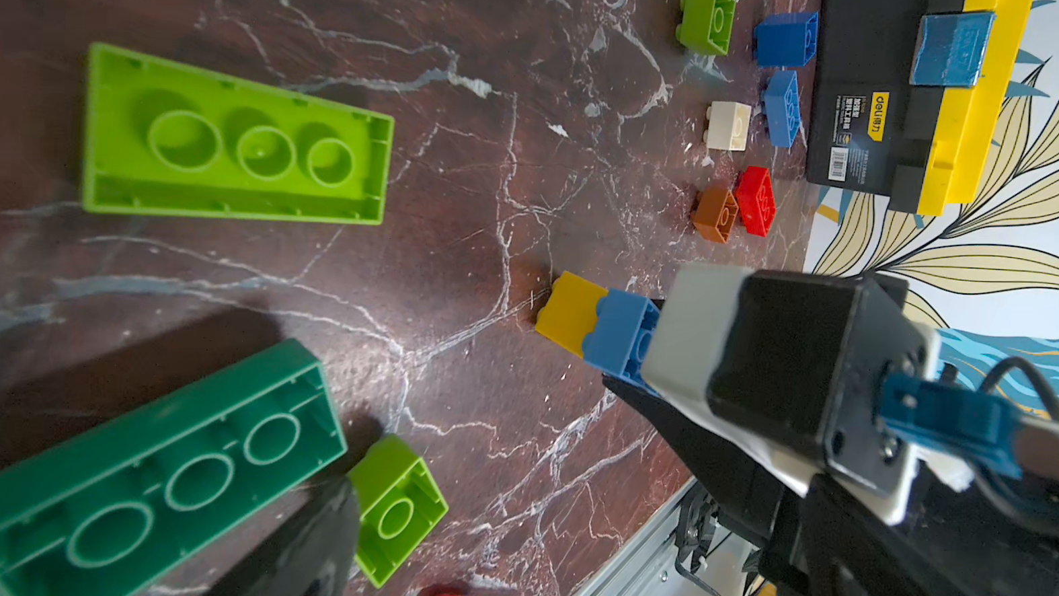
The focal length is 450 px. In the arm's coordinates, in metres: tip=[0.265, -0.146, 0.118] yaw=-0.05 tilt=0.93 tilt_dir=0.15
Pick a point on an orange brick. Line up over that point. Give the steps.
Orange brick: at (715, 213)
Where the gripper would land: (340, 338)
Offset right in the picture: about 0.264 m
Offset up in the picture: about -0.009 m, after correcting for the viewing angle (in raw pixels, the point is above the landing spot)
Picture right, in the arm's axes = (cos(yaw), sin(yaw)) = (cos(-0.05), sin(-0.05)) = (0.999, -0.050)
Picture up, in the arm's axes = (-sin(yaw), cos(yaw)) = (0.050, 0.999)
Move = offset right * picture right + offset up * picture up = 0.264 * (0.999, -0.050) + (-0.009) * (0.050, 0.999) = (0.263, -0.022) m
Target = tip + move = (0.265, -0.146) + (0.263, -0.022) = (0.528, -0.168) m
Length of the move = sqrt(0.263^2 + (-0.022)^2) = 0.264 m
Lined up before the move (within 0.02 m)? 0.264 >= 0.02, so no
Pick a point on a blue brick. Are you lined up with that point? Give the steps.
Blue brick: at (623, 336)
Where the gripper would land: (340, 338)
Offset right in the picture: about 0.082 m
Offset up in the picture: about -0.015 m
Picture right, in the arm's axes = (cos(yaw), sin(yaw)) = (cos(-0.05), sin(-0.05)) = (0.999, -0.050)
Picture up, in the arm's axes = (-sin(yaw), cos(yaw)) = (0.050, 0.999)
Move = offset right * picture right + offset up * picture up = 0.082 * (0.999, -0.050) + (-0.015) * (0.050, 0.999) = (0.081, -0.019) m
Target = tip + move = (0.265, -0.146) + (0.081, -0.019) = (0.346, -0.165) m
Length of the move = sqrt(0.081^2 + (-0.019)^2) = 0.083 m
Lined up (within 0.02 m)? 0.083 >= 0.02, so no
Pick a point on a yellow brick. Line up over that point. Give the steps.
Yellow brick: at (568, 311)
Where the gripper would land: (340, 338)
Offset right in the picture: about 0.096 m
Offset up in the picture: about -0.021 m, after correcting for the viewing angle (in raw pixels, the point is above the landing spot)
Picture right, in the arm's axes = (cos(yaw), sin(yaw)) = (cos(-0.05), sin(-0.05)) = (0.999, -0.050)
Picture up, in the arm's axes = (-sin(yaw), cos(yaw)) = (0.050, 0.999)
Move = offset right * picture right + offset up * picture up = 0.096 * (0.999, -0.050) + (-0.021) * (0.050, 0.999) = (0.095, -0.026) m
Target = tip + move = (0.265, -0.146) + (0.095, -0.026) = (0.360, -0.172) m
Length of the move = sqrt(0.095^2 + (-0.026)^2) = 0.098 m
Lined up before the move (within 0.02 m)? 0.098 >= 0.02, so no
